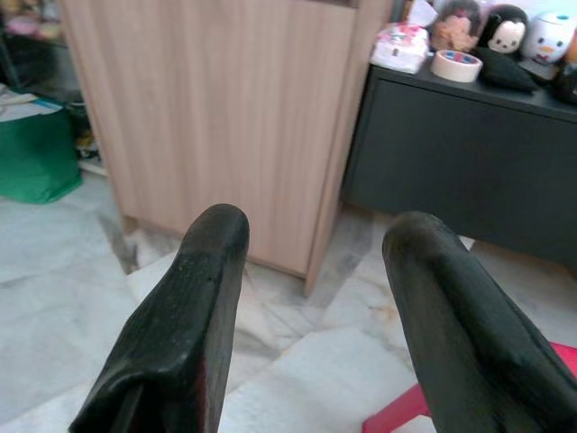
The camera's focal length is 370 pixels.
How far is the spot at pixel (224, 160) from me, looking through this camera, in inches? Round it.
31

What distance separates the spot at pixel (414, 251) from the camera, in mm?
87

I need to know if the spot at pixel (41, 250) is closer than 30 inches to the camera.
nope

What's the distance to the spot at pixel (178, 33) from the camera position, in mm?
646

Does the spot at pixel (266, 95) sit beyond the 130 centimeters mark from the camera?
nope

